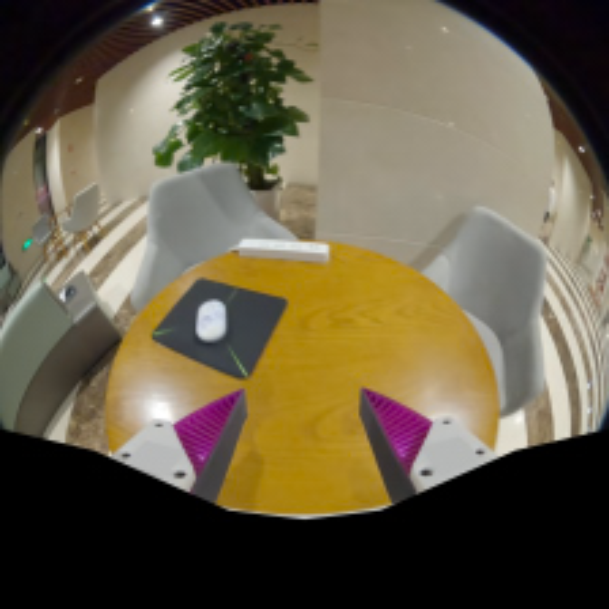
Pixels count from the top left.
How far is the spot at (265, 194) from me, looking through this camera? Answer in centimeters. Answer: Maybe 172.7 centimeters.
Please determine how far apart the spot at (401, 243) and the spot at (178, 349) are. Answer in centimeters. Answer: Roughly 105.6 centimeters.
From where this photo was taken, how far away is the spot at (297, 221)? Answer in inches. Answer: Around 98.3 inches.
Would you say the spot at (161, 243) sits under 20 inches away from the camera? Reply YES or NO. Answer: NO
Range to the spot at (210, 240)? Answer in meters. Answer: It's about 1.115 meters away.
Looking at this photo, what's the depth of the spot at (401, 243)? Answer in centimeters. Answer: About 108.0 centimeters from the camera.
